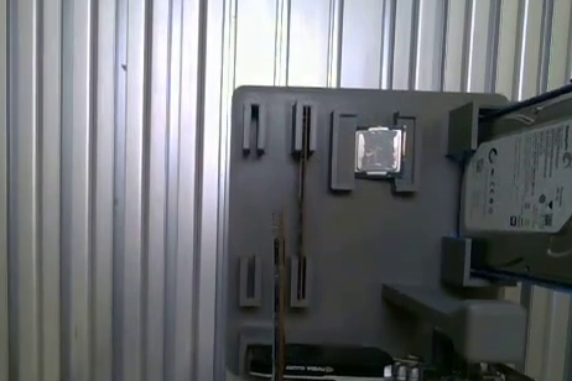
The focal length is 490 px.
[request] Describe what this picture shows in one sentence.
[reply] A grey holder with slots carries computer parts, including a square chip, thin upright boards and a hard drive, on a ridged metallic-looking surface.
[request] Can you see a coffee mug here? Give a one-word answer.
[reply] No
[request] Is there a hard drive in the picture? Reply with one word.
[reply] Yes
[request] Let me check the distance from the holder near [343, 266] to the dark expansion card near [329, 363]. Measure in m.
[reply] Approximately 0.089 meters
